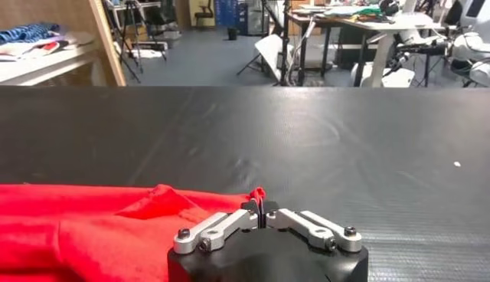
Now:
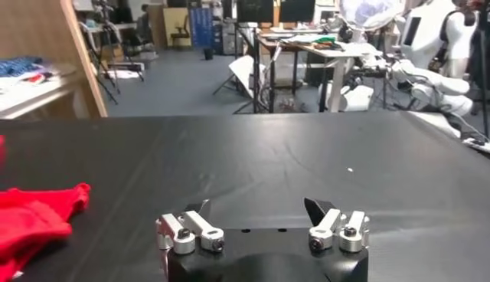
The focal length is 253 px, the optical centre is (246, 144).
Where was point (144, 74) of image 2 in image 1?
[167, 54]
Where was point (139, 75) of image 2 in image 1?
[162, 54]
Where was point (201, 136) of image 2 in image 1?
[235, 111]
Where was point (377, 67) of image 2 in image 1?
[433, 41]
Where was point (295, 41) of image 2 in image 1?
[333, 14]
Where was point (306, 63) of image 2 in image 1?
[337, 44]
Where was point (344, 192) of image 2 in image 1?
[458, 198]
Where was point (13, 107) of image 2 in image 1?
[23, 75]
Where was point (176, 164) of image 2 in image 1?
[203, 144]
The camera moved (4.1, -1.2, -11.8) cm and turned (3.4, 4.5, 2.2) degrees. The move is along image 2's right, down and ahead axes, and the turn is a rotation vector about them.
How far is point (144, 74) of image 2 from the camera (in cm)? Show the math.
Same point in image 1: (167, 54)
Lens distortion: small
With the camera's turn undone = (167, 54) rotated by (-3.4, -4.5, -2.2) degrees = (143, 72)
Shift in y = 72 - 74 = -2 px, too small to triangulate
Depth by eye: about 437.2 cm
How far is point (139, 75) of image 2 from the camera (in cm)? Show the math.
Same point in image 1: (162, 54)
Lens distortion: small
With the camera's turn undone = (162, 54) rotated by (-3.4, -4.5, -2.2) degrees = (138, 72)
Shift in y = 72 - 75 = -3 px, too small to triangulate
Depth by eye: about 415.4 cm
